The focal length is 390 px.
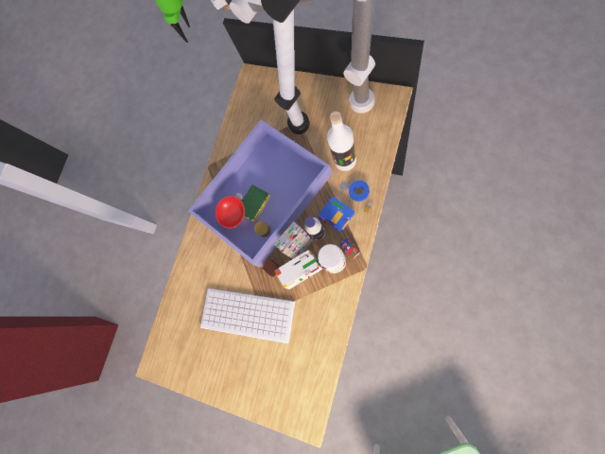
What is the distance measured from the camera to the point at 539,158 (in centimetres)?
207.8

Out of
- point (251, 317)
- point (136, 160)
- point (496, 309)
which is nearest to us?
point (251, 317)

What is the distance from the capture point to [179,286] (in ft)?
4.352

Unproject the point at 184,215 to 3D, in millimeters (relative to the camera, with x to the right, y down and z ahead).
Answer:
(-737, -74, 2414)

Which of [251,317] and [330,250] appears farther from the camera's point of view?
[251,317]

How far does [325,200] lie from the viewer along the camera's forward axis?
4.243ft

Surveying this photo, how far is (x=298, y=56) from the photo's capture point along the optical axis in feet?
4.497

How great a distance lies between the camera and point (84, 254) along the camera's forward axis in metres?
2.490

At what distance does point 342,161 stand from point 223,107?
1574mm

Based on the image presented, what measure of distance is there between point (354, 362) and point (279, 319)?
0.978 m

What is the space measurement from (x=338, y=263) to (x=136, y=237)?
5.770 ft

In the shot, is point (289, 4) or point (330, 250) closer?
point (289, 4)

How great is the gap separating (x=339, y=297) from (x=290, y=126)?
0.607 m

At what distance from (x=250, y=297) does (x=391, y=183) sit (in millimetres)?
1261

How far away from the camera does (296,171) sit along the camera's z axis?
133.3 centimetres

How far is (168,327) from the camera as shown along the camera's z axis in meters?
1.300

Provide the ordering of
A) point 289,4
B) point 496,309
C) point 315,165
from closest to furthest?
1. point 289,4
2. point 315,165
3. point 496,309

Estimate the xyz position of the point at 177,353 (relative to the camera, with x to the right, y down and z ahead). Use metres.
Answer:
(-0.414, 0.417, 1.275)

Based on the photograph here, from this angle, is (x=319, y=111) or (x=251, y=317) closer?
(x=251, y=317)

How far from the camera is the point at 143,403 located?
86.53 inches

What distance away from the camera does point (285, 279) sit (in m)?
1.180

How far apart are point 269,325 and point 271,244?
258mm

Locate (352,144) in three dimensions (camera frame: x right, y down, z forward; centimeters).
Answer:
(14.8, -24.7, 115.0)
